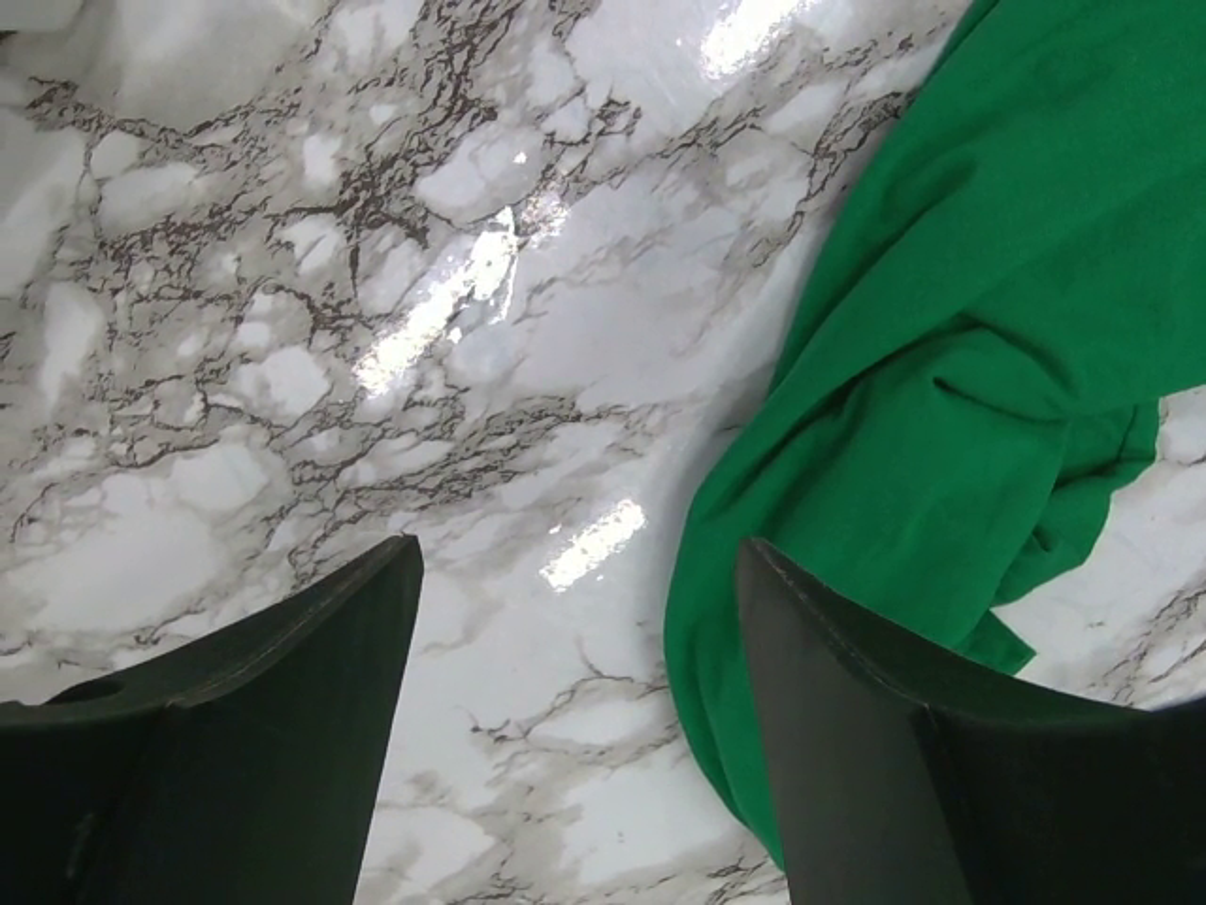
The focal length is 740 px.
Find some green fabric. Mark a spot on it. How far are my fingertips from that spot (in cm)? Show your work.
Where the fingertips would meet: pixel (576, 555), depth ≈ 14.9 cm
Green fabric: pixel (1003, 312), depth ≈ 20.7 cm
Forward = object depth - fingertip depth = 20.7 - 14.9 = 5.8 cm
Right of the fingertips ≈ 11.8 cm
Down from the fingertips ≈ -6.1 cm
Total distance = √(forward² + right² + down²) = √(5.8² + 11.8² + (-6.1)²) = 14.5 cm
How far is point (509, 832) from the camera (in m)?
0.30
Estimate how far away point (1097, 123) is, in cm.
17.9
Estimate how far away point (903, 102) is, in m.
0.21
